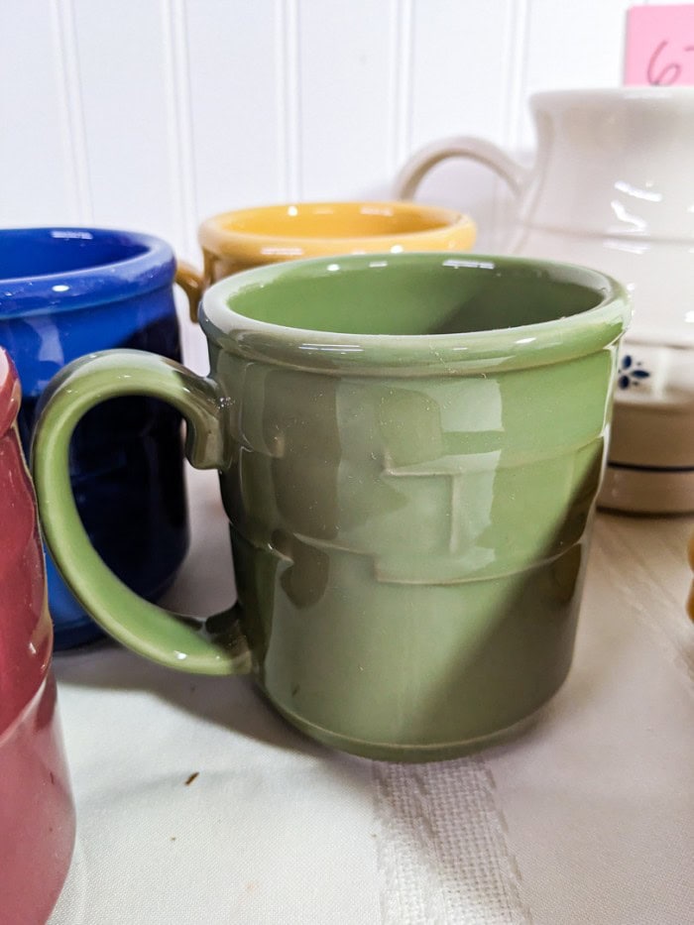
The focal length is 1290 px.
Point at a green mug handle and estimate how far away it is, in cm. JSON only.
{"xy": [72, 537], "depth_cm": 27.9}
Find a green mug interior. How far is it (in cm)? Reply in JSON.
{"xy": [414, 295], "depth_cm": 32.3}
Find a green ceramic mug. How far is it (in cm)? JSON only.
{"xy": [376, 491], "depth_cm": 25.9}
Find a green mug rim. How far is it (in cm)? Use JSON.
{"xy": [416, 346], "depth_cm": 24.6}
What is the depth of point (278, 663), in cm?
28.9
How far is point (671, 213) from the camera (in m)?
0.36
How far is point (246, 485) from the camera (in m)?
0.28
